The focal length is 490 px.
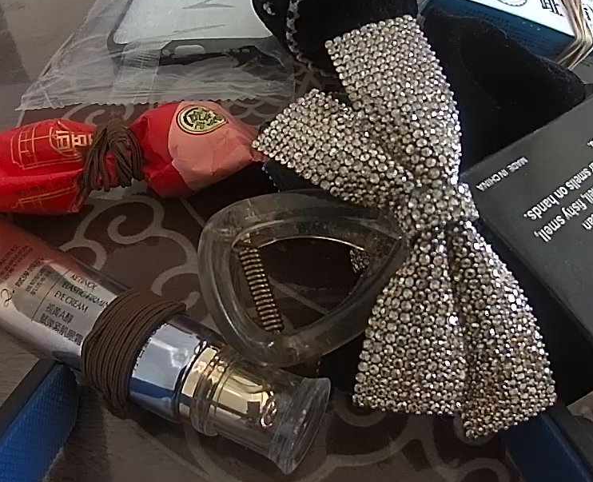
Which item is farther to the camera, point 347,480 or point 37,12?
point 37,12

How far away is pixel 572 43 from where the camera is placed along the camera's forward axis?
5.96 inches

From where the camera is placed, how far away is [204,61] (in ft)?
0.57

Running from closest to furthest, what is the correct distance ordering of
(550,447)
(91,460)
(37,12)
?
(550,447) < (91,460) < (37,12)

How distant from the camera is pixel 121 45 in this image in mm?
177

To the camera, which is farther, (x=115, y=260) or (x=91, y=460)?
(x=115, y=260)

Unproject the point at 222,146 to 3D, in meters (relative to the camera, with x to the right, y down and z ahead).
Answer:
(-0.019, -0.024, 0.126)

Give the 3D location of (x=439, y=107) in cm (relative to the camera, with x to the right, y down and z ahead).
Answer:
(2.8, -2.5, 9.0)

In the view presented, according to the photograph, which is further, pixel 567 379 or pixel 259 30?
pixel 259 30

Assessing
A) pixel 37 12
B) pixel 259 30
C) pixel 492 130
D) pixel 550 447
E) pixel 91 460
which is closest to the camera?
pixel 550 447

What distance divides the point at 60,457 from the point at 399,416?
8.4 centimetres

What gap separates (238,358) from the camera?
97 mm

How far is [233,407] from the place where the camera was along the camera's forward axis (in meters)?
0.09

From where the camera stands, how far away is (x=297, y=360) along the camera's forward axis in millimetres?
93

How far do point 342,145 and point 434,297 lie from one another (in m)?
0.03

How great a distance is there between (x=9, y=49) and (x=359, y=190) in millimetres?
206

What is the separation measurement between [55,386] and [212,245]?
5.1 centimetres

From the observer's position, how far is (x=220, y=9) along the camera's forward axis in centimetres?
19.1

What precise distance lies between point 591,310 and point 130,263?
0.12 meters

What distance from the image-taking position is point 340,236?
10.7 cm

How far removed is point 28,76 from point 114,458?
16.7cm

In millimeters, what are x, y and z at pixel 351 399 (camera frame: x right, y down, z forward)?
(13, 39, 115)

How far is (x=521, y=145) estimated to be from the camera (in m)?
0.11
